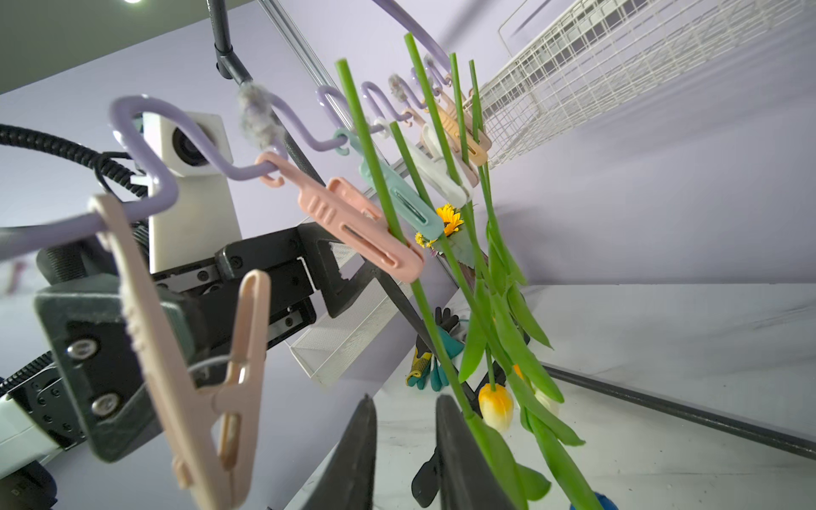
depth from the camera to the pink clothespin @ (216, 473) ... 2.7 inches
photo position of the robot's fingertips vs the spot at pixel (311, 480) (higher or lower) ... Higher
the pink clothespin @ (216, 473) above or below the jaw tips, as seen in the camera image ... Below
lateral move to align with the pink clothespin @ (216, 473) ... Left 1.8 inches
